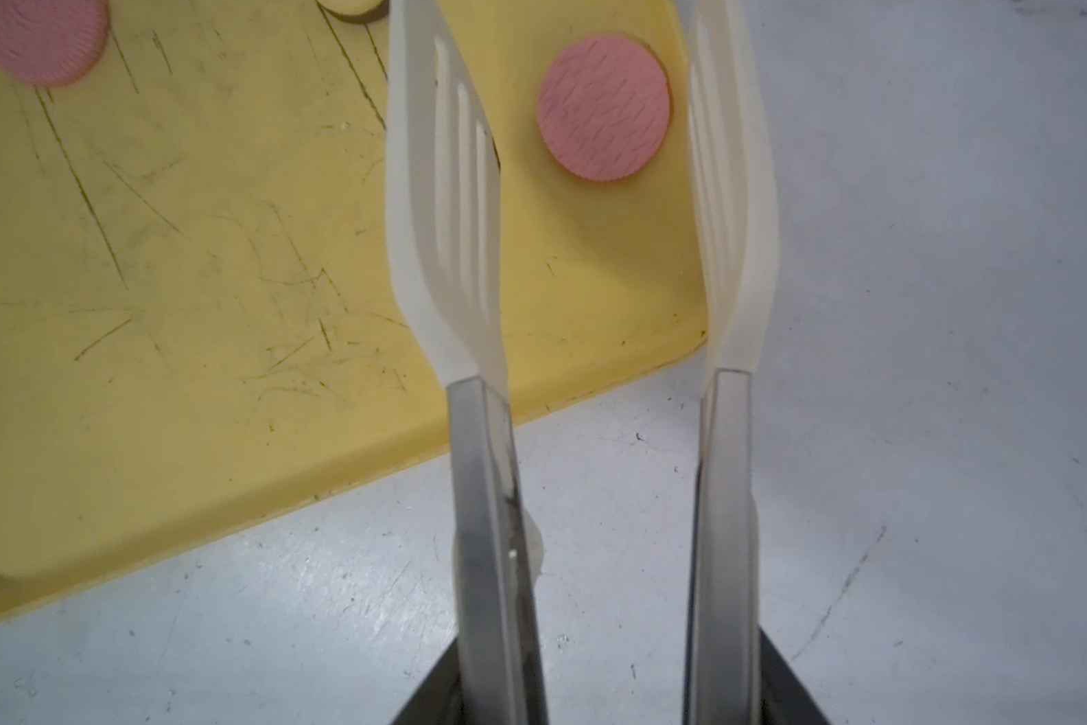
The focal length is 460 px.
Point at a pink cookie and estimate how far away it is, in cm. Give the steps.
Location: (603, 101)
Opposite edges: (545, 77), (663, 137)
Size in the image = √((663 − 545)² + (137 − 77)²) = 132 px
Actual size ≈ 4.2 cm
Distance = focal length × actual size ÷ size in the image = 460 × 4.2 ÷ 132 = 14.6 cm
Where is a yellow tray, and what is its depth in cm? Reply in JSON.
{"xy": [200, 375], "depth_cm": 15.9}
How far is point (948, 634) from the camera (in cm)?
16.8
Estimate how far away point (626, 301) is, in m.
0.159
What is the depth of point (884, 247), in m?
0.162
